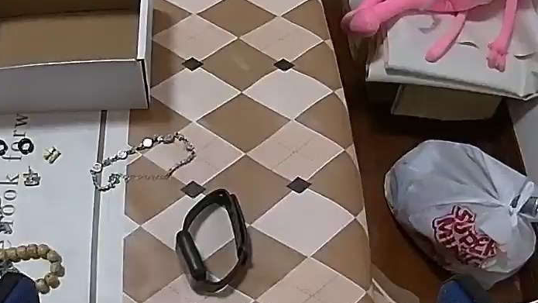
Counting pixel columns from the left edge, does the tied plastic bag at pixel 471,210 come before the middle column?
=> no
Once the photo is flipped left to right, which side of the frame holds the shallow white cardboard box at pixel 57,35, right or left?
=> right
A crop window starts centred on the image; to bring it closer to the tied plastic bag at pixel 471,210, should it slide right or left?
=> right
